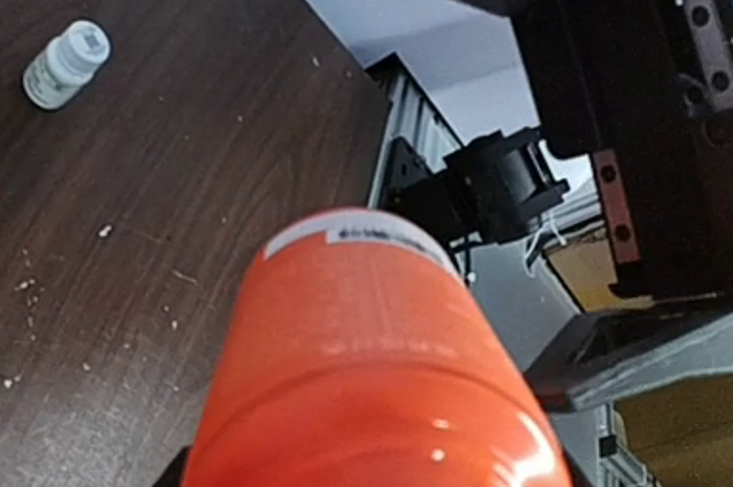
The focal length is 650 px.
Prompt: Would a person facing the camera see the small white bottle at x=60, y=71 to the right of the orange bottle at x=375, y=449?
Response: yes

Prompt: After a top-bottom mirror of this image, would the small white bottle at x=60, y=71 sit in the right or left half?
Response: left

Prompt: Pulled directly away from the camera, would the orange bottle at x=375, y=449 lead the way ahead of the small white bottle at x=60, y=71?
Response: no

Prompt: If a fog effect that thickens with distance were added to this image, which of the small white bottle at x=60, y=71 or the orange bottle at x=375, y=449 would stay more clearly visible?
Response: the orange bottle

